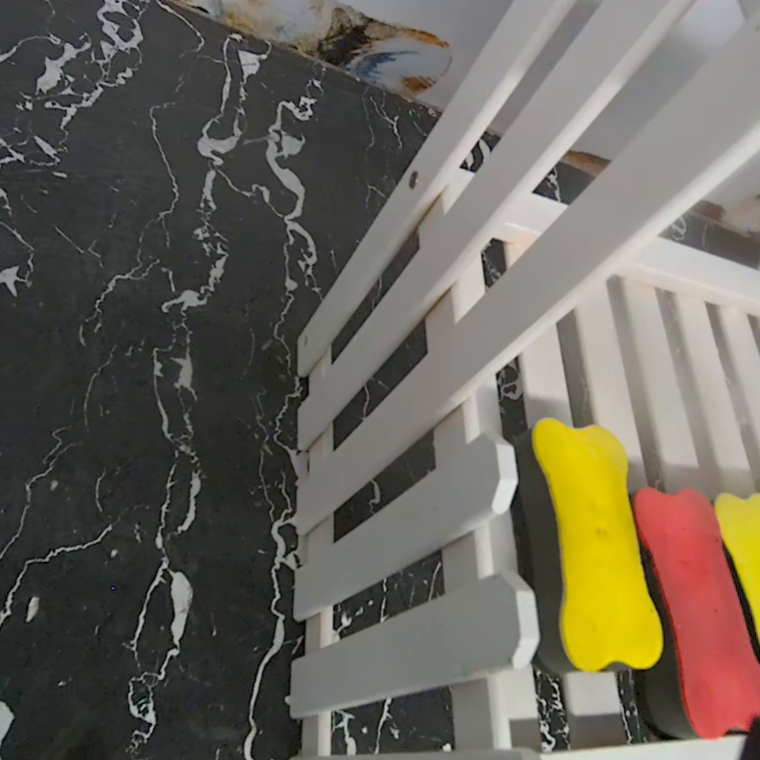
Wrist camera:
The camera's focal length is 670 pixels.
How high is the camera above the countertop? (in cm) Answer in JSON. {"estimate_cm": 30.6}
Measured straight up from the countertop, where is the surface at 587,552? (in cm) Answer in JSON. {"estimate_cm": 15.2}
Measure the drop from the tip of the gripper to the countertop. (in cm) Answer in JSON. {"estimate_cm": 21.1}
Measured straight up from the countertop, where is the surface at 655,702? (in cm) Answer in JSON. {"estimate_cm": 14.2}
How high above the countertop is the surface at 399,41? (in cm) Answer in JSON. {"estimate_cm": 1.6}
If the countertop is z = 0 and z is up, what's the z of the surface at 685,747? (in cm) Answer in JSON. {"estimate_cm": 14.3}
